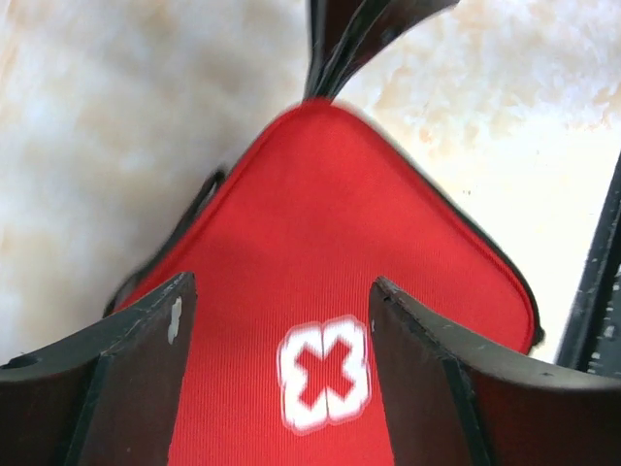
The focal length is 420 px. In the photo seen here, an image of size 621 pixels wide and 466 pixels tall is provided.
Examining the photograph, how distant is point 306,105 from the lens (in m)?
0.235

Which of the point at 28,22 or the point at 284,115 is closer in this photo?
the point at 284,115

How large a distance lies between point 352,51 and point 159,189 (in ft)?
0.556

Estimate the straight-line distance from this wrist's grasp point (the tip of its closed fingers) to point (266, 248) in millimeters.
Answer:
82

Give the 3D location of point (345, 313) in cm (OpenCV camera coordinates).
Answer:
(2.0, 4.6, 24.2)

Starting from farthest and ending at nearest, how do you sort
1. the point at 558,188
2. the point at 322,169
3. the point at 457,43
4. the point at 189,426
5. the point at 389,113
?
the point at 558,188, the point at 457,43, the point at 389,113, the point at 322,169, the point at 189,426

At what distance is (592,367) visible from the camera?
42.4cm

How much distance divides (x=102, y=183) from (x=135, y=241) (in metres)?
0.047

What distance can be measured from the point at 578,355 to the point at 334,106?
0.361 meters

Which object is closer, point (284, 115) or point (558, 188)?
point (284, 115)

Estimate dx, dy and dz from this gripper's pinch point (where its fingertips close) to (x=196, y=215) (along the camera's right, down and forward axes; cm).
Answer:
(-5.0, -2.9, 7.3)

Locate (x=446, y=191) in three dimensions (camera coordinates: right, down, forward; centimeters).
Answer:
(12.0, -3.7, 38.2)

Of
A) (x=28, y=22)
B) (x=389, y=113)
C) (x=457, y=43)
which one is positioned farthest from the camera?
(x=457, y=43)

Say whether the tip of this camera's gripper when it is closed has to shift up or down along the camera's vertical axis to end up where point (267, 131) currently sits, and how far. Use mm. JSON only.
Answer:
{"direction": "up", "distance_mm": 75}

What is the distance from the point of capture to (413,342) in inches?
3.96

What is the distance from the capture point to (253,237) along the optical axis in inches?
8.93

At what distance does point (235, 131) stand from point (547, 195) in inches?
11.99

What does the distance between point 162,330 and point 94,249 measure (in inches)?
8.34

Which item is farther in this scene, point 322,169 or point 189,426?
point 322,169

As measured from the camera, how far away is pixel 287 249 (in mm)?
232

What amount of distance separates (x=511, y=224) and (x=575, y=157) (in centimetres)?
10.5

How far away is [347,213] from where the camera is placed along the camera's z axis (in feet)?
0.804

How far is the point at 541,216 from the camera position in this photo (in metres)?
0.415

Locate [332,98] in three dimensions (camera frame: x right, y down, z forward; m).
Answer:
(0.012, -0.079, 0.248)

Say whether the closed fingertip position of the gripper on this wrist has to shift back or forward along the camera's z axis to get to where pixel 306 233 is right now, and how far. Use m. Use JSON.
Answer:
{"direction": "forward", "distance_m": 0.088}

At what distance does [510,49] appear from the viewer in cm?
41.3

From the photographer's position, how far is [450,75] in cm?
38.9
